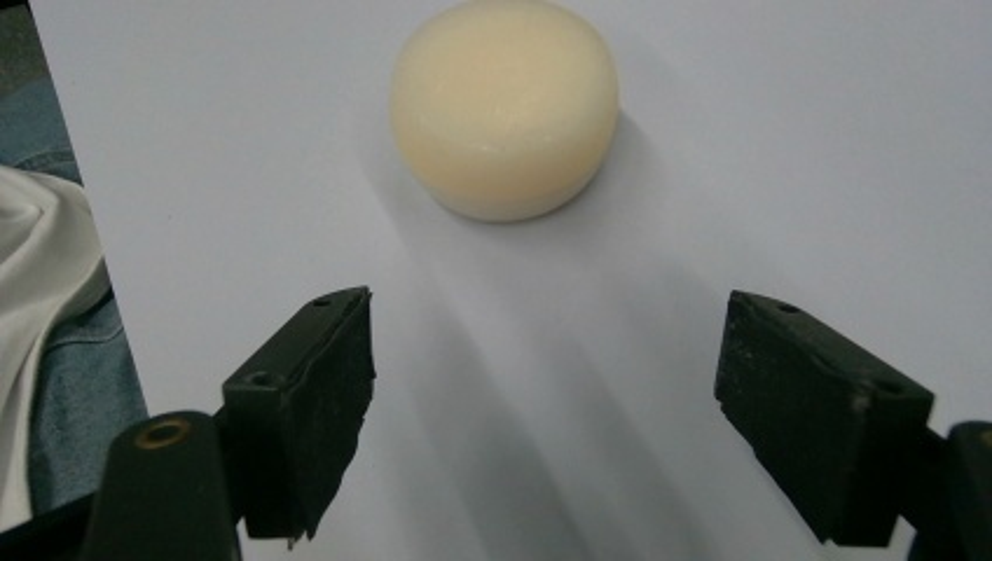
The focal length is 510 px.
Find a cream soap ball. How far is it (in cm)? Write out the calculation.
Position in the image: (504, 101)
Endpoints: (391, 111), (616, 111)
Apparent span = 616 - 391 = 225 px
Real span ≈ 6.2 cm
Depth = focal length * real span / apparent span = 510 * 6.2 / 225 = 14.1 cm
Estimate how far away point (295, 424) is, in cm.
6.7
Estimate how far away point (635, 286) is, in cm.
14.7
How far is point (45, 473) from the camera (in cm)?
22.6
